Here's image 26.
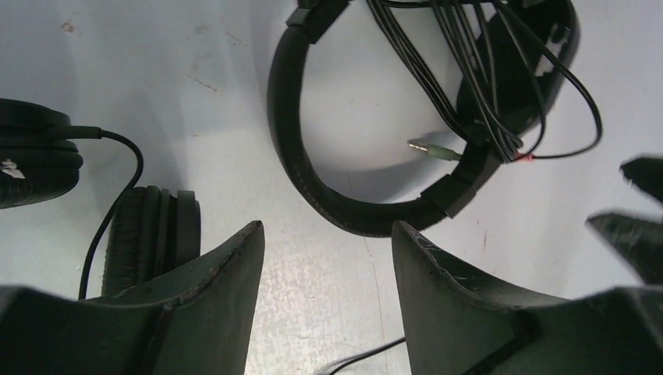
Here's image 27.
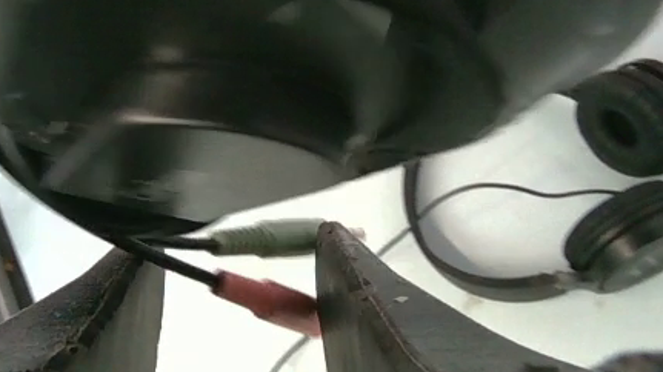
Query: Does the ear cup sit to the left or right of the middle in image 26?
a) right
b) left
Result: b
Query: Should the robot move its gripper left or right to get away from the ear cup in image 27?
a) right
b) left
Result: b
